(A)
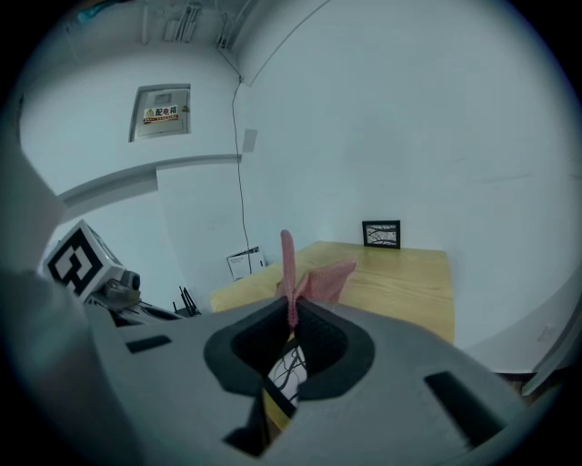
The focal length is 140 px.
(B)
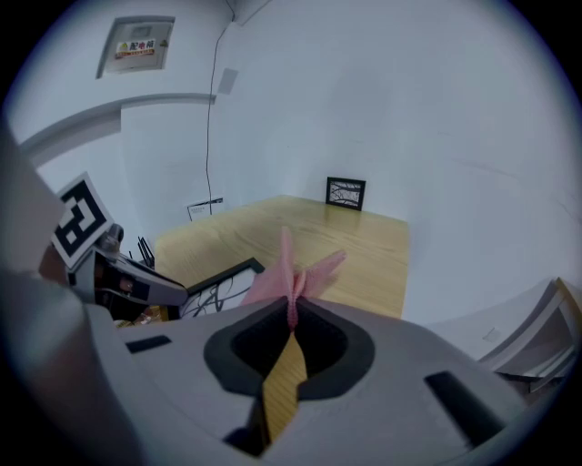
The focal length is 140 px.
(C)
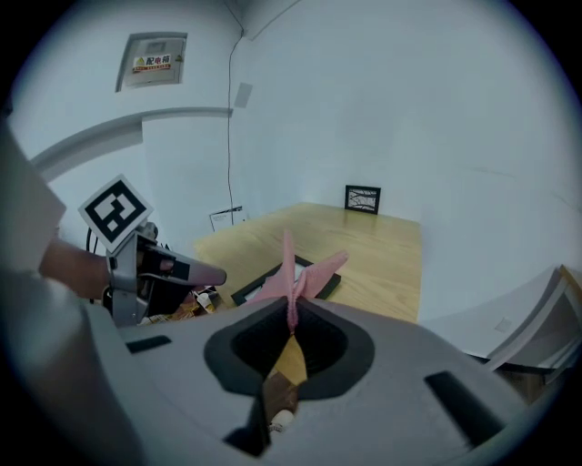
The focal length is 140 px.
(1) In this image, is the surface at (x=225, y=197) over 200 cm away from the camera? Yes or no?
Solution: No
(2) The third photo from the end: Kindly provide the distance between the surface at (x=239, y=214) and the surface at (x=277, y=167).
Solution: The real-world distance between the surface at (x=239, y=214) and the surface at (x=277, y=167) is approximately 48.3 cm.
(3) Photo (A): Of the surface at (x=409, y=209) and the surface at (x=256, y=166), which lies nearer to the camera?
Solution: Between the surface at (x=256, y=166) and the surface at (x=409, y=209), the nearer to the camera turns out to be the surface at (x=409, y=209).
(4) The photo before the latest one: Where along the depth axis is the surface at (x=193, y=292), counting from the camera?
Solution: As far as I can tell, the surface at (x=193, y=292) is 15.8 cm from the camera.
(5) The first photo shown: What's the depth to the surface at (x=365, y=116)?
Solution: Along the camera's viewing axis, the surface at (x=365, y=116) is 38.8 cm out.
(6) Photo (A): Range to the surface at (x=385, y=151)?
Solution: Along the camera's viewing axis, the surface at (x=385, y=151) is 38.8 cm out.
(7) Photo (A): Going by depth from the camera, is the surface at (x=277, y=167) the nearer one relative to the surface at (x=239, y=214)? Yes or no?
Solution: Yes
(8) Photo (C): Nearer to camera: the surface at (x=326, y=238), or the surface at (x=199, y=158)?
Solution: Looking at the surface at (x=326, y=238) and the surface at (x=199, y=158), the camera sits closer to the surface at (x=326, y=238).
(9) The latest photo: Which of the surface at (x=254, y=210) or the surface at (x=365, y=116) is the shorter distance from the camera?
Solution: Of the surface at (x=254, y=210) and the surface at (x=365, y=116), the camera is closer to the surface at (x=365, y=116).
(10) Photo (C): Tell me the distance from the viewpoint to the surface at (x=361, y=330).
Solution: Measured from the camera, the surface at (x=361, y=330) is 5.2 cm away.
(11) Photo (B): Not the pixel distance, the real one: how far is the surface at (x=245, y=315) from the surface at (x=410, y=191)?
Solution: The distance from the surface at (x=245, y=315) to the surface at (x=410, y=191) is 50.4 cm.
